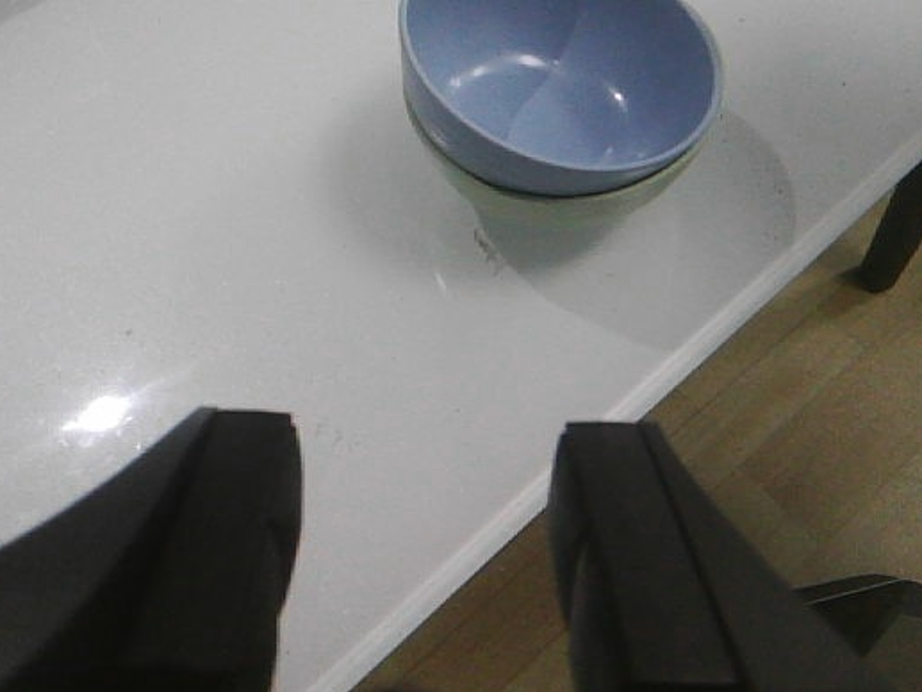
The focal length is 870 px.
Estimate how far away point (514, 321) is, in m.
0.373
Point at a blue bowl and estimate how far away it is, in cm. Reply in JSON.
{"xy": [564, 77], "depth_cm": 41.3}
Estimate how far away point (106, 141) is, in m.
0.441
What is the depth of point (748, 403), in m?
1.074
